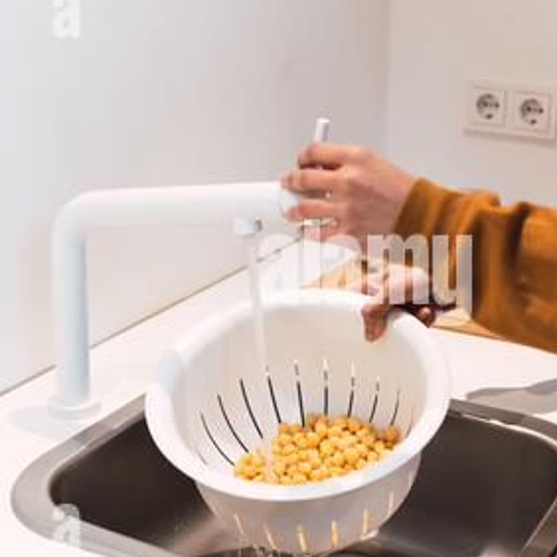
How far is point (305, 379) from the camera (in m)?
0.93
